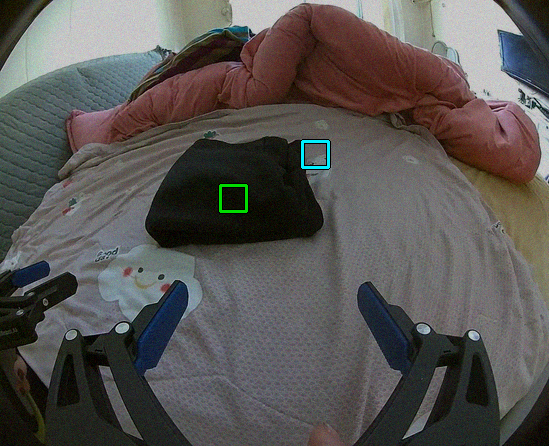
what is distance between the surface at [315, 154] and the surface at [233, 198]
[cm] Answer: roughly 22.6cm
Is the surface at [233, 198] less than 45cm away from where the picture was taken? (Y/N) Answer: Y
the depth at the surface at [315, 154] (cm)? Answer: About 37.3cm from the camera.
